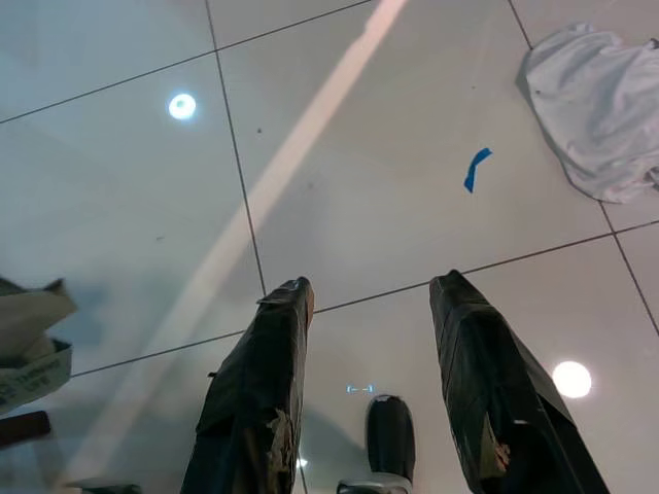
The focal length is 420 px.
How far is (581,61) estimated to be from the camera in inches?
27.21

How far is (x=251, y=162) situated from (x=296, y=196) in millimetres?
112

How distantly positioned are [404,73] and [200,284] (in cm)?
54.6

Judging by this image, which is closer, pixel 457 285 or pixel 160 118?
pixel 457 285

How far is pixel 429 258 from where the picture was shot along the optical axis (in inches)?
27.59

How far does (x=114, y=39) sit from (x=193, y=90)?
229mm

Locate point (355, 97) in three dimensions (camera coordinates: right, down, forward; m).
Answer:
(0.045, -0.282, 0.792)

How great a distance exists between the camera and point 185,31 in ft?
2.83

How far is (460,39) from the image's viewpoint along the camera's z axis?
79.1 centimetres

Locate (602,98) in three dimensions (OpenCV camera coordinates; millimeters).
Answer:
(435, -239, 675)

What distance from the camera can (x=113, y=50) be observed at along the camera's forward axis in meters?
0.88

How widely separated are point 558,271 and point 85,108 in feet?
3.13

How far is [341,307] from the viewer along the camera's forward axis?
70.4 centimetres

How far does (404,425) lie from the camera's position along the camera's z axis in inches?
24.83

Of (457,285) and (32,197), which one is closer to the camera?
(457,285)

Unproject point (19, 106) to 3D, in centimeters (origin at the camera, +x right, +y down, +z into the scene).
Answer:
(-66.9, -30.0, 89.3)

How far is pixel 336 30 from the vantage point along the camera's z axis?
2.703 feet

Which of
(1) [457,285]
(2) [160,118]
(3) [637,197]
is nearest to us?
(1) [457,285]

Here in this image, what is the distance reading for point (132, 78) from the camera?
862 millimetres

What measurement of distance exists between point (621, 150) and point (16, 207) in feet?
3.68

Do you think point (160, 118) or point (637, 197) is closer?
point (637, 197)

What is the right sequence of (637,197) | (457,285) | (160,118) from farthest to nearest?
(160,118), (637,197), (457,285)

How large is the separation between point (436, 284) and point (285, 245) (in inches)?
25.47
